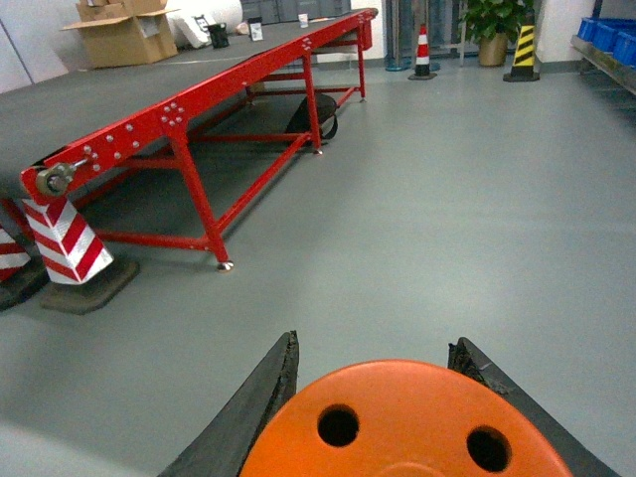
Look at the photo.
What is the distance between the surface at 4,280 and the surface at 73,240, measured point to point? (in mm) My estimate is 501 millimeters.
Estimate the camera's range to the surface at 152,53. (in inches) About 91.0 inches from the camera.
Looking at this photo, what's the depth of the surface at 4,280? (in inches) Its depth is about 75.0 inches.
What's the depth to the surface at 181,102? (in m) Looks like 1.507 meters.
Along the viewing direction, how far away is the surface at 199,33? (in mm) Close to 2640 millimeters.
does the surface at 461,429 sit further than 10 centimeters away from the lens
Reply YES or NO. NO
